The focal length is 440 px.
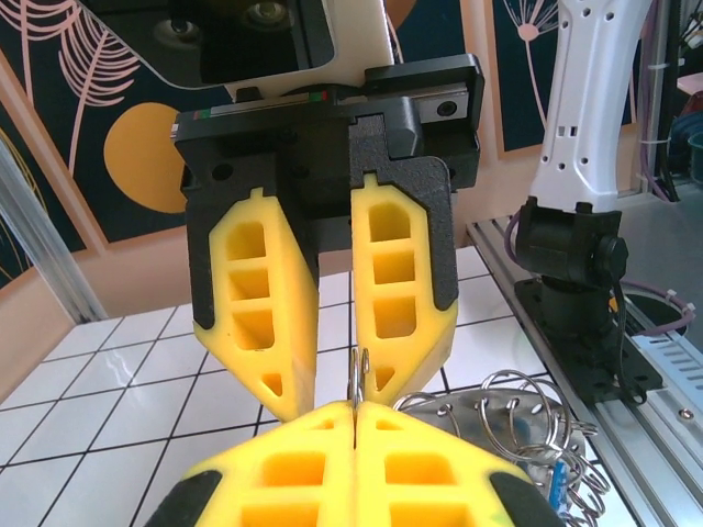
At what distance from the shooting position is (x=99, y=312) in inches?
32.70

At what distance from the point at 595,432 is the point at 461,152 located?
0.311 metres

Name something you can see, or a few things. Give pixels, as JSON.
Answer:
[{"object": "thin wire keyring", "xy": [359, 379]}]

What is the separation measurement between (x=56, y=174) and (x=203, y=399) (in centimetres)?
49.1

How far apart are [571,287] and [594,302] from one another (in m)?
0.026

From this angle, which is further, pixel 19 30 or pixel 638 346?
pixel 19 30

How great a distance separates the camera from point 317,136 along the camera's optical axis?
0.128m

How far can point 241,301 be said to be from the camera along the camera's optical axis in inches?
4.49

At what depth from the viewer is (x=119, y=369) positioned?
1.993ft

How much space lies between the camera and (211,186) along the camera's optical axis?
4.82 inches

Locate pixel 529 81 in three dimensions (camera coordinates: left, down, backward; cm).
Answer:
(-26.9, -27.5, -64.3)

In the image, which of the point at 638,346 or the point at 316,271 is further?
the point at 638,346

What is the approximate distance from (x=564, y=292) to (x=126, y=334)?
62.9 cm

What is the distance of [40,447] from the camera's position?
1.645ft

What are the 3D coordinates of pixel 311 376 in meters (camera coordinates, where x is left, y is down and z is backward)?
(0.011, 0.032, -0.126)

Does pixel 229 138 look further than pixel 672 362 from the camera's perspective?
No

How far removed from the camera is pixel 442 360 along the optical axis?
12.0cm

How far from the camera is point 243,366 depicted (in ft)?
0.361
